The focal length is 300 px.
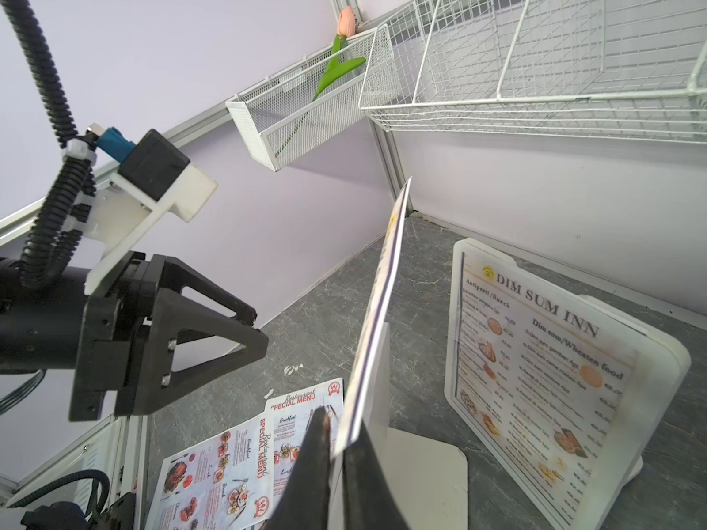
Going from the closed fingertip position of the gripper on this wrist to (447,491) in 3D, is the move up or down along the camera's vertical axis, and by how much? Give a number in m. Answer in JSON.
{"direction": "down", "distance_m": 0.178}

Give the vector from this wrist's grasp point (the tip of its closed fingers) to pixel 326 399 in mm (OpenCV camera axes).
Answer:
(-37, 145, 366)

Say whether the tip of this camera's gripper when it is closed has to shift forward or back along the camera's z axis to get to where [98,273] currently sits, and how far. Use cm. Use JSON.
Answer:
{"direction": "forward", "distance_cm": 4.6}

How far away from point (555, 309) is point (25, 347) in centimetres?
32.0

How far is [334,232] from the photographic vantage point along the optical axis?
0.71 metres

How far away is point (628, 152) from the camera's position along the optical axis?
361 mm

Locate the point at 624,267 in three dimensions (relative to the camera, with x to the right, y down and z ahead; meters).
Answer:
(0.359, 0.003, 0.423)

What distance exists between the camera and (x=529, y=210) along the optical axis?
500 millimetres

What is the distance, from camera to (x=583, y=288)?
0.46 m

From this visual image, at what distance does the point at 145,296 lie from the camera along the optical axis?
0.17m

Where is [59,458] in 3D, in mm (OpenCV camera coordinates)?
(-593, 364, 564)

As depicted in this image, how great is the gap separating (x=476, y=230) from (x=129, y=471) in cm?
75.4

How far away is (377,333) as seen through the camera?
0.09m

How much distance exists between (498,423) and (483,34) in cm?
44.4

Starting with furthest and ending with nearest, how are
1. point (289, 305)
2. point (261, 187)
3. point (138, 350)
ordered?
point (289, 305), point (261, 187), point (138, 350)

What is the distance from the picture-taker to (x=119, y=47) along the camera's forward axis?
16.42 inches

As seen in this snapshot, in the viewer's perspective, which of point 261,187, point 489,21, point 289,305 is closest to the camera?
point 489,21

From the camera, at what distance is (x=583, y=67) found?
0.34 m

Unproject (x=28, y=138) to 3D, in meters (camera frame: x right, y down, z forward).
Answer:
(-0.479, -0.173, 0.398)

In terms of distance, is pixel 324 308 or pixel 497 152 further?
pixel 324 308

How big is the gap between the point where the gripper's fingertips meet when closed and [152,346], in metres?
0.12

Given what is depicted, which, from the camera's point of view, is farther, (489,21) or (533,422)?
(489,21)

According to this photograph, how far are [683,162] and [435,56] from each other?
0.33 m

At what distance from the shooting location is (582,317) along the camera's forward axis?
0.685 feet

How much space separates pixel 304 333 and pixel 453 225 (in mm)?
383

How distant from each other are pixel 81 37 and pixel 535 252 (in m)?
0.77

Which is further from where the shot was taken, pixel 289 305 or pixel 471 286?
pixel 289 305
